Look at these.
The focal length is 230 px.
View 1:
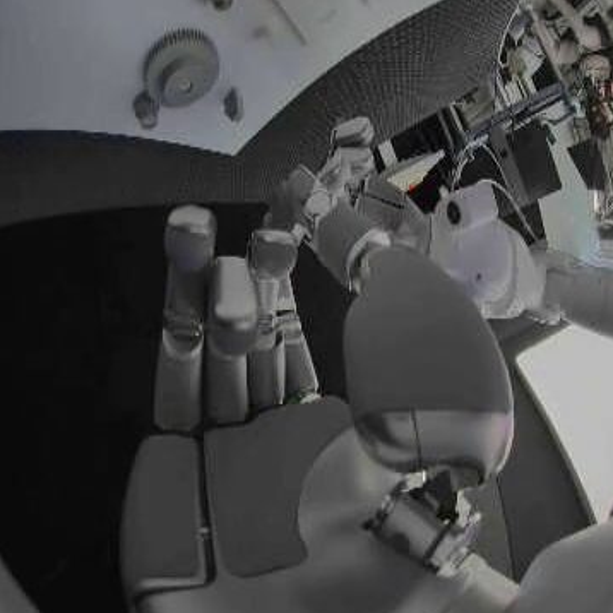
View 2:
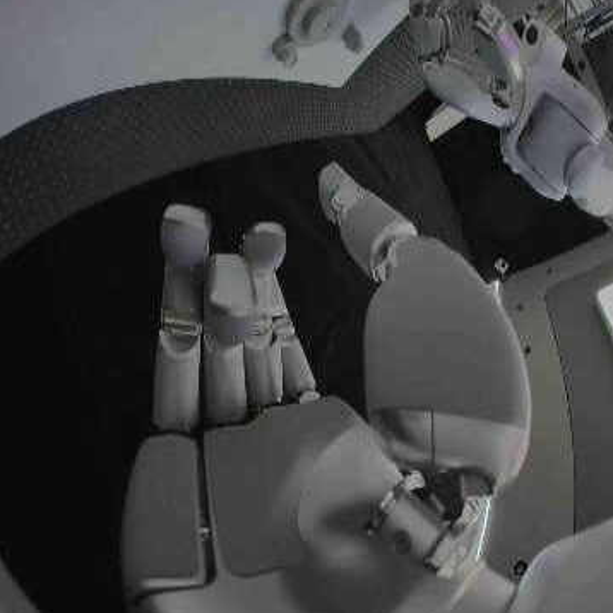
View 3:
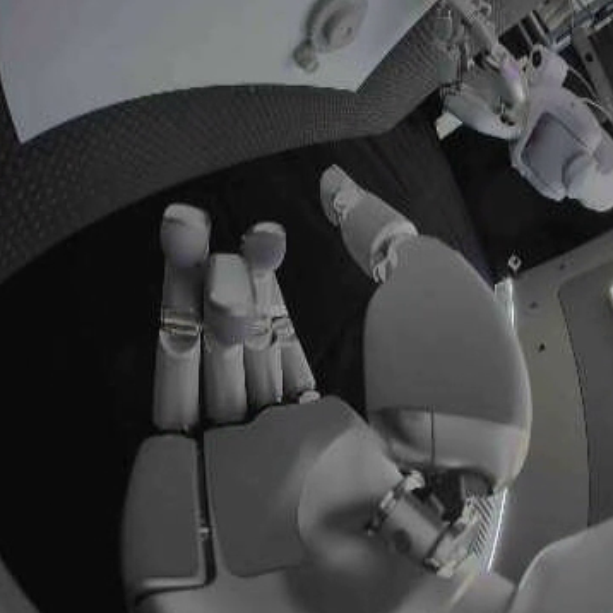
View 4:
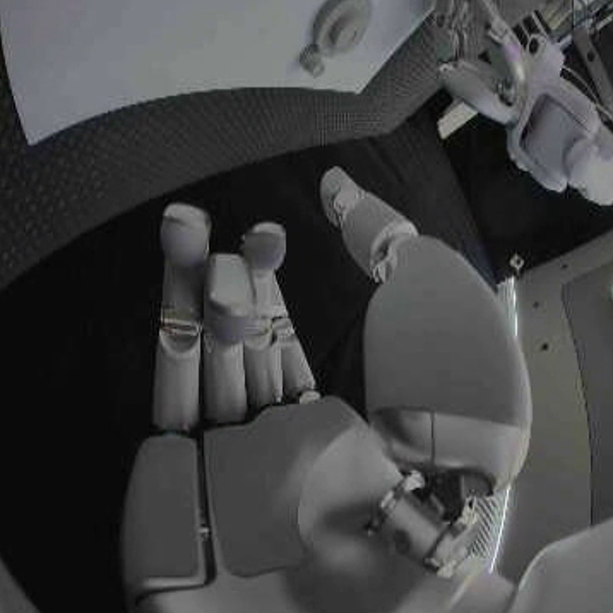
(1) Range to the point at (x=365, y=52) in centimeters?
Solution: ~19.9 centimeters
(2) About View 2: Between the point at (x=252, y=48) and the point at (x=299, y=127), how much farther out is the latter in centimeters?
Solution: ~20.1 centimeters
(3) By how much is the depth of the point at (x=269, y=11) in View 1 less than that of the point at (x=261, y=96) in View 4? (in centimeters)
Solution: 7.5 centimeters
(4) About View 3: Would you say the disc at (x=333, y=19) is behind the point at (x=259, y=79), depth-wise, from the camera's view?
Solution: no
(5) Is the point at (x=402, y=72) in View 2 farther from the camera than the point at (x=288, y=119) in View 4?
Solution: yes
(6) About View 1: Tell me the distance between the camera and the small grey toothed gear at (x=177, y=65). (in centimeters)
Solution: ~11.0 centimeters
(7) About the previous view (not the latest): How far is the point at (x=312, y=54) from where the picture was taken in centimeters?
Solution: ~15.2 centimeters
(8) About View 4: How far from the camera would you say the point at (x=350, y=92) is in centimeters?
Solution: ~27.5 centimeters
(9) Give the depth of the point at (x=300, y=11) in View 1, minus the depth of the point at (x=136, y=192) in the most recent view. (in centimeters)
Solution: -6.8 centimeters
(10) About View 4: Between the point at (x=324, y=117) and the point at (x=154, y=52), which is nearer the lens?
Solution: the point at (x=154, y=52)
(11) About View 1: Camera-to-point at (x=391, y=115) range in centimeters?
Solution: ~40.1 centimeters
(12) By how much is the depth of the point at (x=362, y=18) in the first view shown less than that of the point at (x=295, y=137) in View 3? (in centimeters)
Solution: 18.6 centimeters
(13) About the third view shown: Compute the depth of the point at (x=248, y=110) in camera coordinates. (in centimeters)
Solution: ~20.4 centimeters
